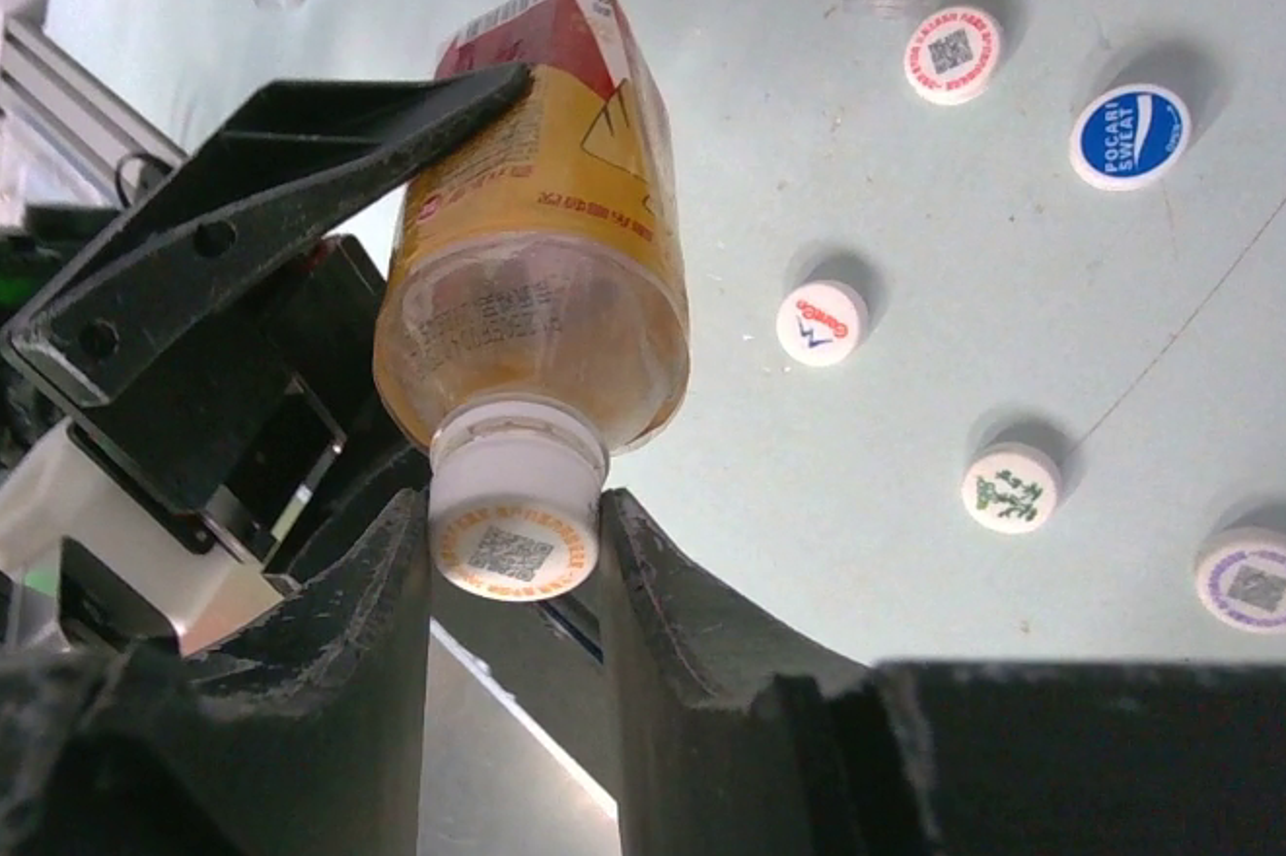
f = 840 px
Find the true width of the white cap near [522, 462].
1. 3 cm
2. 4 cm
1
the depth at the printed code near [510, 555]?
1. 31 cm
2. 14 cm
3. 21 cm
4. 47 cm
2
